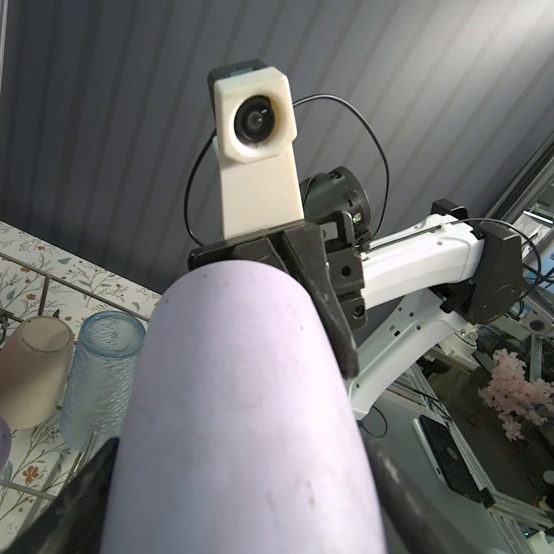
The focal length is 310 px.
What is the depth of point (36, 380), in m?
0.319
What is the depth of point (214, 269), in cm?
10.9
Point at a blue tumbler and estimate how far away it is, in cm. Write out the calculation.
Pixel: (112, 331)
Edge pixels: (82, 450), (117, 311)
Size in pixels = sqrt((117 - 82)^2 + (450 - 311)^2) = 143 px
True size: about 15.0 cm
Distance from the camera = focal length * true size / size in pixels = 310 * 15.0 / 143 = 32.5 cm
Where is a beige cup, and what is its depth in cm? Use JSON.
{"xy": [22, 389], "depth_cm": 32.0}
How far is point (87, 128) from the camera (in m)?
0.619
